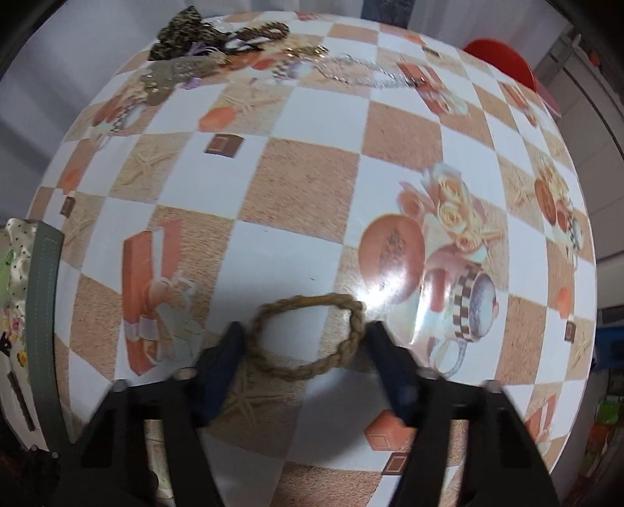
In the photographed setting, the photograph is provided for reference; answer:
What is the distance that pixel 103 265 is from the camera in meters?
0.13

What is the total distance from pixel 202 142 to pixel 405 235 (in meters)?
0.15

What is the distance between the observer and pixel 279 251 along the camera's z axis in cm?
13.2

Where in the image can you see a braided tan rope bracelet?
(312, 335)

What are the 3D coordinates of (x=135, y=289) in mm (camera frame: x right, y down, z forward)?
(-112, 15, 127)

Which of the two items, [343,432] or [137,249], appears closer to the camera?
[343,432]

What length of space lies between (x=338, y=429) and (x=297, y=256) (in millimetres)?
102

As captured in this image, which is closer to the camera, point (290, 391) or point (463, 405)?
point (463, 405)

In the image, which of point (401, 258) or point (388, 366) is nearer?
point (388, 366)

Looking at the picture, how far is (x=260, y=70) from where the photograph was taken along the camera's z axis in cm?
16.9

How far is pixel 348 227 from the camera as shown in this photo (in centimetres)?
13.5

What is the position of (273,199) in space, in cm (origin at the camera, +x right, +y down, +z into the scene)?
(-1.9, -3.9, 13.9)

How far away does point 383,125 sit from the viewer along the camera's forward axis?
6.00 inches

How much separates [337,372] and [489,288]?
116 millimetres

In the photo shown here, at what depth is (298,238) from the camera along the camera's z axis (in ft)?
0.44

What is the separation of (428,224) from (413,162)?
4.8cm

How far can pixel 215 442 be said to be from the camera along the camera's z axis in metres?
0.11

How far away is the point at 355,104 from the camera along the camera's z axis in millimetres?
157
